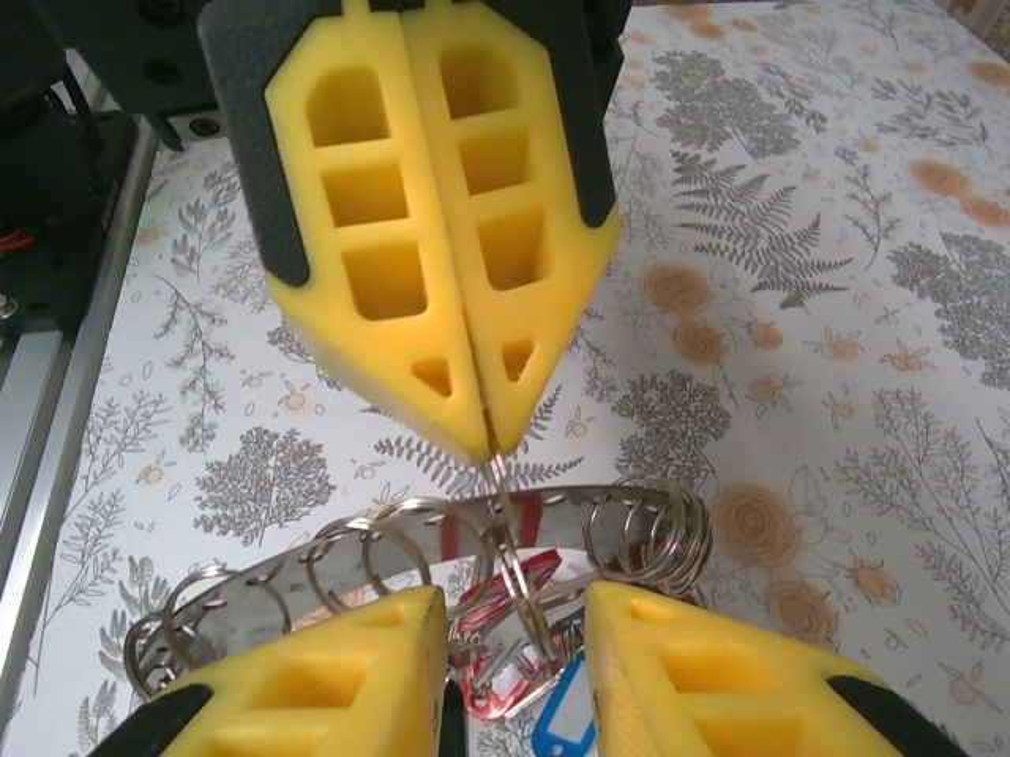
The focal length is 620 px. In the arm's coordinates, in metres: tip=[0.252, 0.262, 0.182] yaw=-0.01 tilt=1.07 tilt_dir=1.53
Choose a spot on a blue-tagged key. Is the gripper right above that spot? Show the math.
Blue-tagged key: pixel (565, 729)
Where the gripper would land: (488, 737)
Offset right in the image ≈ 0.029 m
Offset up in the image ≈ 0.002 m
Image right, in the arm's axes = (cos(yaw), sin(yaw)) = (cos(-0.01), sin(-0.01)) = (1.000, -0.010)
Image up, in the arm's axes = (-sin(yaw), cos(yaw)) = (0.010, 1.000)
Move = offset right × image right + offset up × image up = 0.029 × (1.000, -0.010) + 0.002 × (0.010, 1.000) = (0.029, 0.002) m
New position = tip + move = (0.252, 0.262) + (0.029, 0.002) = (0.281, 0.264) m
Length of the move = √(0.029² + 0.002²) = 0.029 m
Lined up (within 0.02 m)? 0.029 ≥ 0.02, so no
